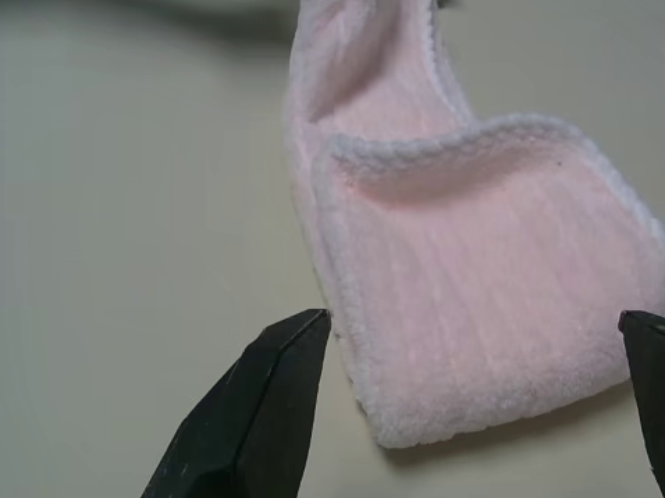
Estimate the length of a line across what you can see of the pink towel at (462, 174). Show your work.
True size ≈ 12.4 cm
Opposite edges: (303, 224), (585, 137)
Size in the image = √((585 - 303)² + (224 - 137)²) = 295 px
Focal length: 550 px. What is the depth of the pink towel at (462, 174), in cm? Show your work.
Distance = focal length × true size / size in the image = 550 × 12.4 / 295 = 23.1 cm
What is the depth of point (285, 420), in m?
0.10
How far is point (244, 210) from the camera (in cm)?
24.6
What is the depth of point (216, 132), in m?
0.28
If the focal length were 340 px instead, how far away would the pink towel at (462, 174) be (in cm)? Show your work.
Distance = focal length × true size / size in the image = 340 × 12.4 / 295 = 14.3 cm
